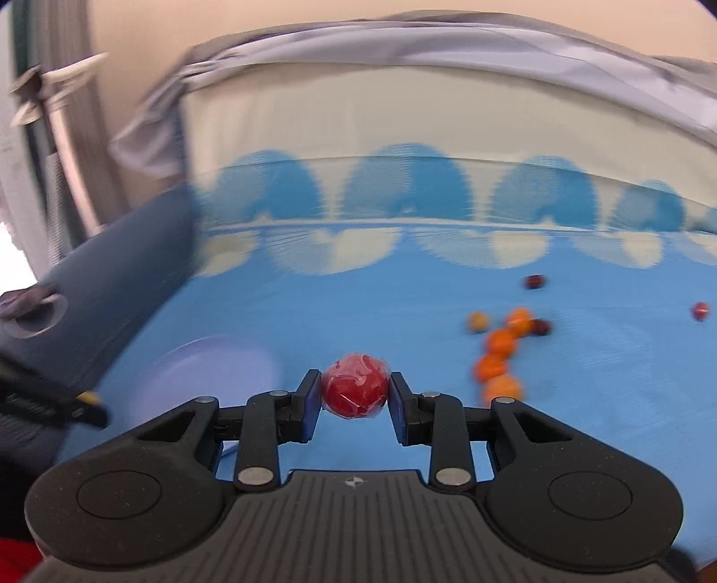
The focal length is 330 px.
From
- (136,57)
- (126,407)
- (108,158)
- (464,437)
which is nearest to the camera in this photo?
(464,437)

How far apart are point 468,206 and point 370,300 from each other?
1.008ft

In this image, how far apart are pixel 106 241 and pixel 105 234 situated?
0.037 m

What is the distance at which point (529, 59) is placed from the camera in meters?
0.466

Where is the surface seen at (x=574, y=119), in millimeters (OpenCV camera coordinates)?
(451, -374, 506)

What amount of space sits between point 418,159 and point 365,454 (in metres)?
0.539

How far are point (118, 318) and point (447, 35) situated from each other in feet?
2.559

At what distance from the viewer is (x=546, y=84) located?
0.489m

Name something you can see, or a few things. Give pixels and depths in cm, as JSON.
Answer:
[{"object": "red wrapped fruit", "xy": [355, 391], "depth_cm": 12.4}, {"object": "lilac plate", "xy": [211, 377], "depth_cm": 39.7}]

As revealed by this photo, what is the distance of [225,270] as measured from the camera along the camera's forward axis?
0.653 meters

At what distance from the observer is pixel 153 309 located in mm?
538

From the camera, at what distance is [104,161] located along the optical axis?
0.812 m

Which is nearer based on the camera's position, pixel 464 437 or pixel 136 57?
pixel 464 437

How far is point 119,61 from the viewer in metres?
0.674

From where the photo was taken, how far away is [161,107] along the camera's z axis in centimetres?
60.6

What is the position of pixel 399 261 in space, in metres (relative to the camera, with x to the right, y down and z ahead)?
(0.078, -0.070, 0.586)

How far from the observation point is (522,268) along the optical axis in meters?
0.517
